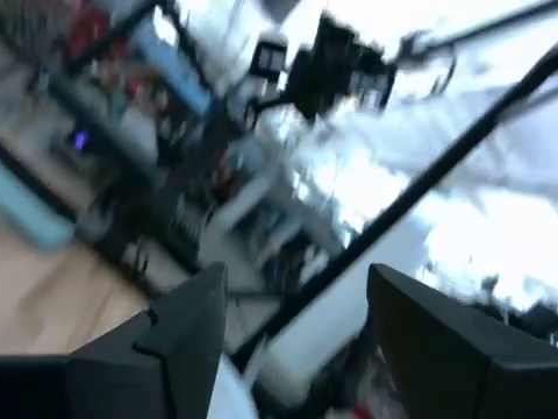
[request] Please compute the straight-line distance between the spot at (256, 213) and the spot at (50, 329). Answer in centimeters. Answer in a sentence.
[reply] The actual distance between the spot at (256, 213) and the spot at (50, 329) is close to 287.9 cm.
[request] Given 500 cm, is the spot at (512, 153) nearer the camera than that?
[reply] yes
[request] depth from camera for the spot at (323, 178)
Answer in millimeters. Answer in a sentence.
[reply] Measured from the camera, the spot at (323, 178) is 3471 mm away.
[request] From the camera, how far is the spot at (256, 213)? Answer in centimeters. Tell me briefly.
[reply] The depth of the spot at (256, 213) is 324.8 cm.
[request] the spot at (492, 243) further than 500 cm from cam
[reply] no
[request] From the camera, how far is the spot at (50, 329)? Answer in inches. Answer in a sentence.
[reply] The camera sees the spot at (50, 329) at a depth of 14.6 in.
